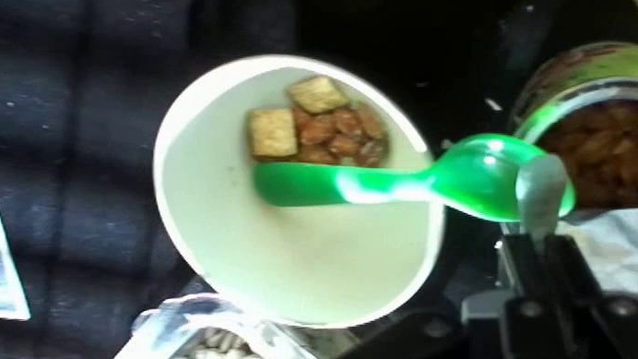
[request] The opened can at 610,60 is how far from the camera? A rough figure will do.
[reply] approx. 24 cm
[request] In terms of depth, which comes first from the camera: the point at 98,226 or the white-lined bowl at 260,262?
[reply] the white-lined bowl at 260,262
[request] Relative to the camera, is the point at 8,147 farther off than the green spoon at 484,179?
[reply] yes
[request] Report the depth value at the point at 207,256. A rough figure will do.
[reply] approx. 29 cm
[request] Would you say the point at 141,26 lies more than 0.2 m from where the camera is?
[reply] yes
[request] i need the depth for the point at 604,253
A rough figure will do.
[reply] approx. 22 cm
